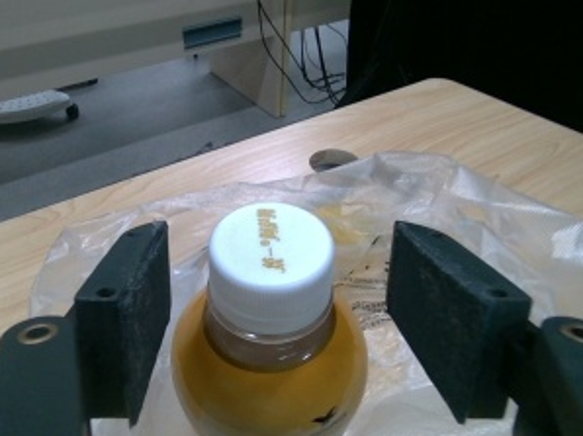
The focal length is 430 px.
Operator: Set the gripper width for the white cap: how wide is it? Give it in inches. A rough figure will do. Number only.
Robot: 1
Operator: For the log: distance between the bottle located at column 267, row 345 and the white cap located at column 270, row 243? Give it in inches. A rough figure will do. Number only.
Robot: 1
